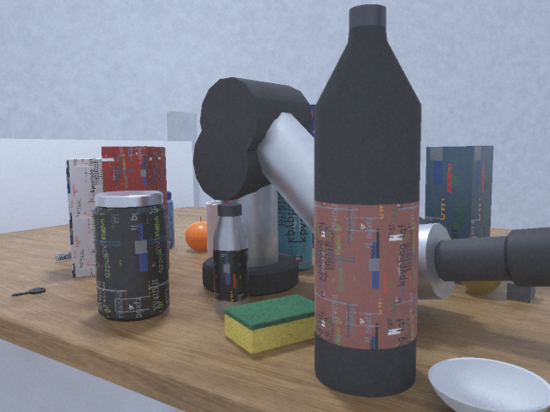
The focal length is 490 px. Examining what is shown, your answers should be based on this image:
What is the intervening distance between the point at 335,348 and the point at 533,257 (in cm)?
20.9

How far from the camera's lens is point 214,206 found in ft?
2.637

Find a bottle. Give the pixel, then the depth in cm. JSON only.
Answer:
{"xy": [367, 216], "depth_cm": 37.2}

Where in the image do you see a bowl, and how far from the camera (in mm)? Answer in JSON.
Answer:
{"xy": [488, 386], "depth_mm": 391}

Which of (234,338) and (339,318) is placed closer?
(339,318)

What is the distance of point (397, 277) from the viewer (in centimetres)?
38.1

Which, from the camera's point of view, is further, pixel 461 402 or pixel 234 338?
pixel 234 338

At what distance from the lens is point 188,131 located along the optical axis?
245.7 cm

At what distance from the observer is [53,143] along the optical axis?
1315mm

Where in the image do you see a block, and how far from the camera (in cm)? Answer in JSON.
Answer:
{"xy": [520, 293], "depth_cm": 62.5}

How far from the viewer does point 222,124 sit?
0.653m

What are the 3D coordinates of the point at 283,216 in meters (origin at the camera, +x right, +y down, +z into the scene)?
(0.013, 0.017, 0.779)

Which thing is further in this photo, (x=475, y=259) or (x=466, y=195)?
(x=466, y=195)

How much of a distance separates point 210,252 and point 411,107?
521 millimetres

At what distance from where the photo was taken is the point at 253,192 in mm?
673

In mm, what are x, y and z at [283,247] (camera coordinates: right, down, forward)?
(13, 67, 785)

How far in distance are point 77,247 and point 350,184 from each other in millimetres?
549

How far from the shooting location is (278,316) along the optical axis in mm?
490

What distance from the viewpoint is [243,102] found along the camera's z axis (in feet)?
2.047

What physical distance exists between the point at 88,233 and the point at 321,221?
50.4cm
